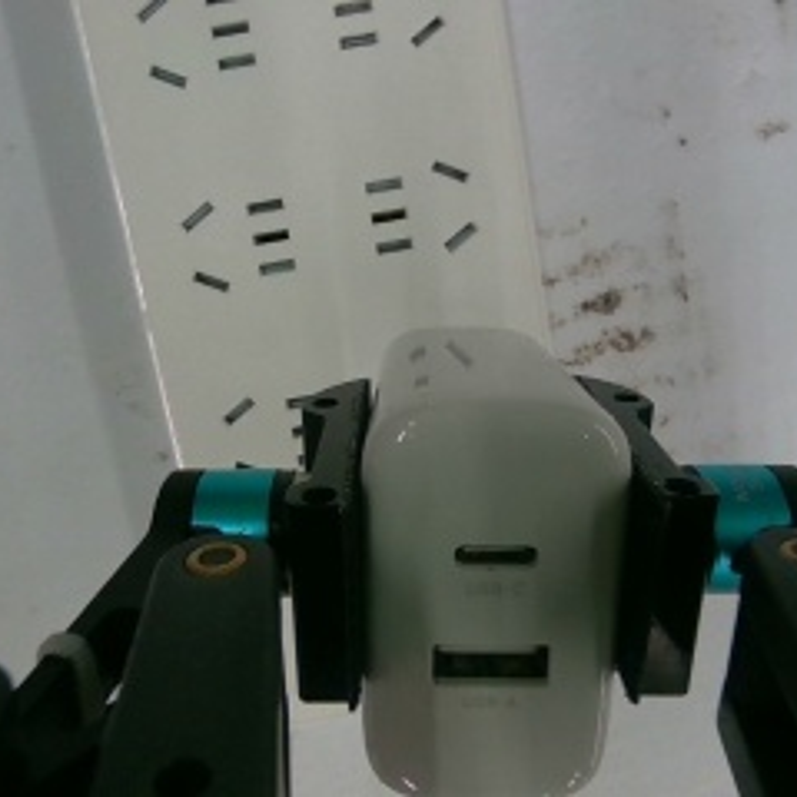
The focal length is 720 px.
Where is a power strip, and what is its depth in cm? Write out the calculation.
Position in the image: (307, 200)
Opposite edges: (126, 241), (524, 189)
Size in the image = √((524 − 126)² + (241 − 189)²) = 401 px
Actual size ≈ 8.4 cm
Distance = focal length × actual size / size in the image = 720 × 8.4 / 401 = 15.1 cm
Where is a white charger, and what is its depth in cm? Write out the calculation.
Position in the image: (489, 582)
Opposite edges: (365, 560), (614, 563)
Size in the image = √((614 − 365)² + (563 − 560)²) = 249 px
Actual size ≈ 2.8 cm
Distance = focal length × actual size / size in the image = 720 × 2.8 / 249 = 8.1 cm
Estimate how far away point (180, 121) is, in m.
0.147
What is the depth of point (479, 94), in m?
0.148
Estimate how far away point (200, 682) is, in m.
0.055
